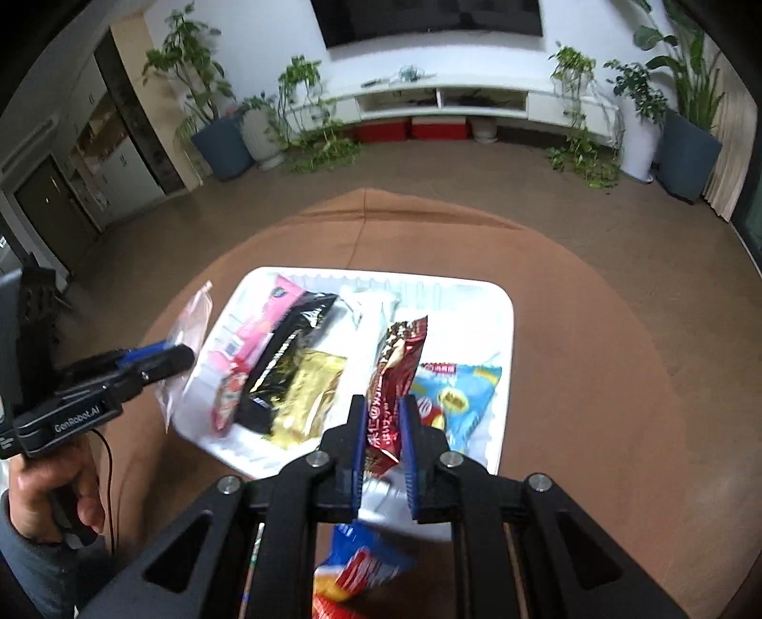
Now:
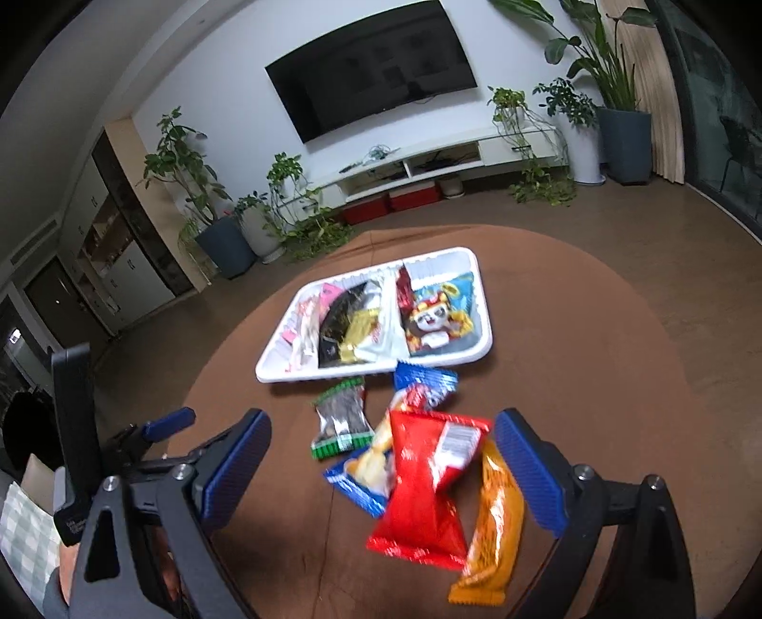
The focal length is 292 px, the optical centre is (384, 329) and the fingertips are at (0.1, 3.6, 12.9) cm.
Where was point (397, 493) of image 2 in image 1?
out of view
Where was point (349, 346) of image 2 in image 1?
[286, 420]
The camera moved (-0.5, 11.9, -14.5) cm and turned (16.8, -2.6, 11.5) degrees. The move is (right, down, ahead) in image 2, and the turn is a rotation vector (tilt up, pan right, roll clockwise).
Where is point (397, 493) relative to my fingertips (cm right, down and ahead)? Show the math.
In image 1: out of view, so can't triangulate
Depth by eye ≈ 16.8 cm
Right of the camera ≈ 0.9 cm
Down from the camera ≈ 10.7 cm
From the fingertips = (right, down, depth) − fingertips = (0.9, 10.7, 16.8) − (0.1, 3.6, 12.9) = (0.8, 7.1, 3.9) cm
Would the fingertips close on that exact spot? no
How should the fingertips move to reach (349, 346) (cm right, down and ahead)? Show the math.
In image 1: (286, 420)
Lens distortion: small
Without the rotation = (286, 420) rotated by (-16.8, 2.6, -11.5) degrees = (318, 545)
Shift in y = 545 − 346 = 199 px
Pixels from centre = 545 − 329 = 216 px
Depth = (focal length × move down − pixels from centre × move ahead) / shift = (292 × 11.9 − 216 × (-14.5)) / 199 = (3474.8 − (-3132)) / 199 = 6606.8 / 199 = 33.2 cm
Right of the camera = (x − centre x) × depth / focal length = (349 − 384) × 33.2 / 292 = -4.0 cm
Down from the camera = (y − centre y) × depth / focal length = (346 − 329) × 33.2 / 292 = 1.9 cm
From the fingertips = (right, down, depth) − fingertips = (-4.0, 1.9, 33.2) − (0.1, 3.6, 12.9) = (-4.1, -1.7, 20.3) cm
Would the fingertips close on that exact spot? no
